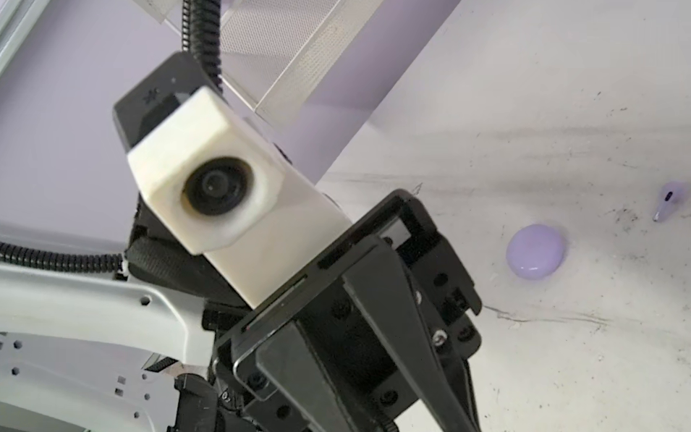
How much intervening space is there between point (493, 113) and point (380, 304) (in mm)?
475

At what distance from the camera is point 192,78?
0.475 ft

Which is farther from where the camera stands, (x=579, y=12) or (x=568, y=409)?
(x=579, y=12)

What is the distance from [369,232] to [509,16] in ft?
1.819

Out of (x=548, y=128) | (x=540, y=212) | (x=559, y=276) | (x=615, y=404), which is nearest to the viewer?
(x=615, y=404)

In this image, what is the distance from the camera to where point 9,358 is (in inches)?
13.68

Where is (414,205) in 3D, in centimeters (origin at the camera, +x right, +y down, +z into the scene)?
(2.7, -0.3, 19.1)

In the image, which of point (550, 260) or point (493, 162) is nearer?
point (550, 260)

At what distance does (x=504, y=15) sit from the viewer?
658 mm

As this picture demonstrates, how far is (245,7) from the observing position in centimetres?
63.6

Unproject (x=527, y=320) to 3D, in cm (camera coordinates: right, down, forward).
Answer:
(16.3, 8.9, 43.0)

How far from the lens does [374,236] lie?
0.181 meters

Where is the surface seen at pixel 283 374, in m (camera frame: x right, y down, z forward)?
(-0.021, 0.050, 0.159)

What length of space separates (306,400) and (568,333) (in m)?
0.324

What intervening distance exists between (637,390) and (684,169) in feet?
0.589

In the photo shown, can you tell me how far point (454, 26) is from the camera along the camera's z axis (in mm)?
719

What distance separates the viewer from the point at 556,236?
0.446 metres

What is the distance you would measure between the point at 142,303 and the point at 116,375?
0.552ft

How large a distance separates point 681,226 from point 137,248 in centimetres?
39.9

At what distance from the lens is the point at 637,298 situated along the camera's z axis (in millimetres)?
382

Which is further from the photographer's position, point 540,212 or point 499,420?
point 540,212

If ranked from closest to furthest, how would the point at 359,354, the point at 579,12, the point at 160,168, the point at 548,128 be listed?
the point at 160,168 < the point at 359,354 < the point at 548,128 < the point at 579,12

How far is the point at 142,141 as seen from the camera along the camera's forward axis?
5.48 inches
